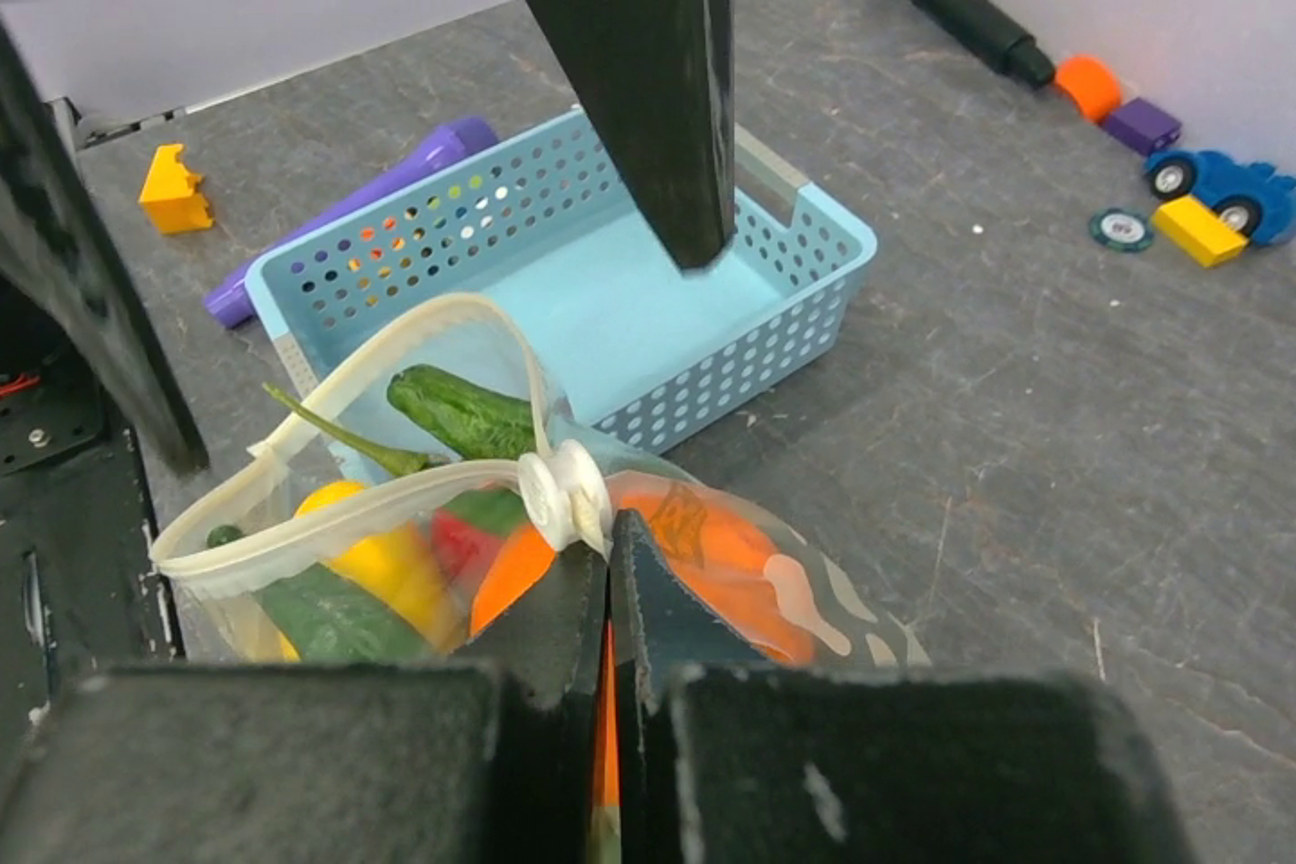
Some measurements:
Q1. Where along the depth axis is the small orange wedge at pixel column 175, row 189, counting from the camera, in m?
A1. 0.562 m.

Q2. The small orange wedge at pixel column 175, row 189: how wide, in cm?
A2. 4.4 cm.

